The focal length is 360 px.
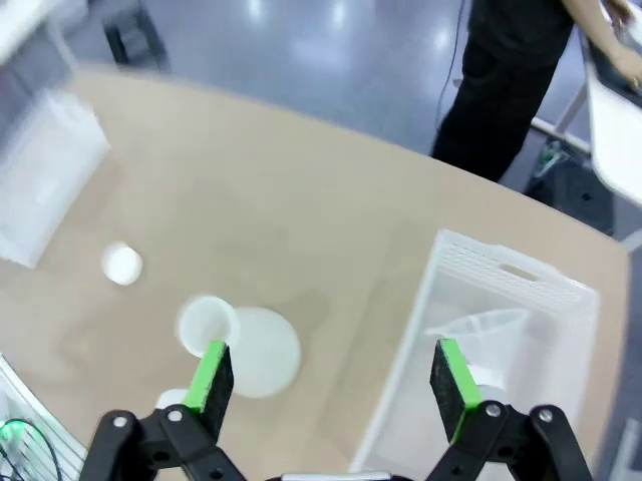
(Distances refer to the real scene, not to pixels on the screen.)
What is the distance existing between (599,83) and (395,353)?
2.483 ft

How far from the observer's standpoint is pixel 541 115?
5.592 feet

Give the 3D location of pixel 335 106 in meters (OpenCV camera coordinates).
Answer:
(0.054, -0.689, 1.682)

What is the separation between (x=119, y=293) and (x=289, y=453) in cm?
31.1

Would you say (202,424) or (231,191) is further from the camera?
(231,191)

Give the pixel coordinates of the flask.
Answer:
(244, 348)

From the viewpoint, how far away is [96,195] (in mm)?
516

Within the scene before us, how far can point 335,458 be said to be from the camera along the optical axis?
0.36 meters

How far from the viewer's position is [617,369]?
1.202ft

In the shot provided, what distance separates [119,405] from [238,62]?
194.2 cm

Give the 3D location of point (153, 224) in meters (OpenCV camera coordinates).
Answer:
(-0.247, -0.034, 0.488)

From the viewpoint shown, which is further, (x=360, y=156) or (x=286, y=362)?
(x=360, y=156)

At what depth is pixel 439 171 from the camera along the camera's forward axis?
1.630 feet

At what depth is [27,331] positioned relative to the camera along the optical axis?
43.8cm

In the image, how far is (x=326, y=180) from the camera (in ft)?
1.64

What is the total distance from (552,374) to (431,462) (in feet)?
0.60

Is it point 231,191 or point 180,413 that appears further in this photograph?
point 231,191

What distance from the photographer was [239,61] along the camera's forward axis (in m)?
1.85
